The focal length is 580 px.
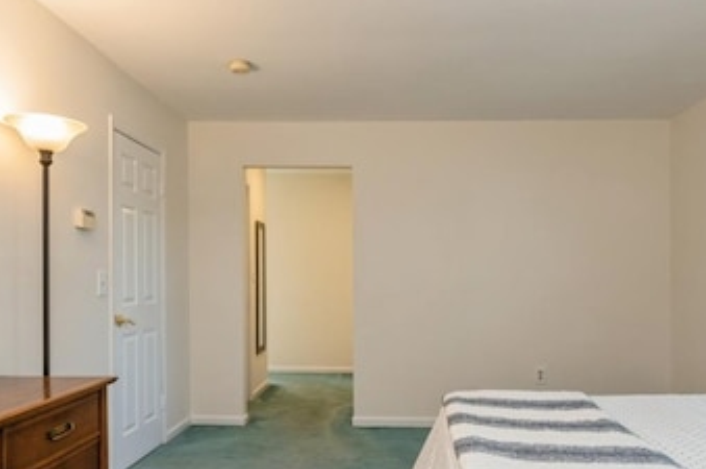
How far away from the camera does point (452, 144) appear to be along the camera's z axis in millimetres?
4807

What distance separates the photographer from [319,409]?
518cm

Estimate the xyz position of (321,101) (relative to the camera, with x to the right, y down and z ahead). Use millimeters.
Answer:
(-222, -926, 4262)

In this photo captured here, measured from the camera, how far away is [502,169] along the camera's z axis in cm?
478

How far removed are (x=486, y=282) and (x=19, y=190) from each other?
339 cm

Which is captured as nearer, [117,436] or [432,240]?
[117,436]

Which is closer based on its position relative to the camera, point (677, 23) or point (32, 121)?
point (32, 121)

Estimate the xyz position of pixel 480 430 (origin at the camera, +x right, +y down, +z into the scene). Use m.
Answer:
(0.40, 0.63, 1.78)

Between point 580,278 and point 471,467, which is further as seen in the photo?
point 580,278

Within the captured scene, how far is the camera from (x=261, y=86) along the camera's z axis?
393 centimetres

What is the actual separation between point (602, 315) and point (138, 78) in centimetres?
387

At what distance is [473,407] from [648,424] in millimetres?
586

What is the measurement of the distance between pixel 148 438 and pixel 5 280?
6.08 ft

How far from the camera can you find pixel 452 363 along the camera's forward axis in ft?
15.3

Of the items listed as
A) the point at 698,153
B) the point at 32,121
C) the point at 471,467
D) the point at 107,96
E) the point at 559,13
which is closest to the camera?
the point at 471,467

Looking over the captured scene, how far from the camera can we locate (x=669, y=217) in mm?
4699

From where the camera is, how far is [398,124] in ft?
15.7

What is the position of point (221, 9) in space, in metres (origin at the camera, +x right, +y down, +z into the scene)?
(-0.61, -1.03, 2.84)

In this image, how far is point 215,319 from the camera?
15.6ft

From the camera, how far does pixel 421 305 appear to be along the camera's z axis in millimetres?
4711

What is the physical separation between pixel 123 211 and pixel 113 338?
790mm

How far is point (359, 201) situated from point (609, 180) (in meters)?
2.02

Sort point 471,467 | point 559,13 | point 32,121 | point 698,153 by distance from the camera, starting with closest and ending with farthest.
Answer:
point 471,467 < point 32,121 < point 559,13 < point 698,153
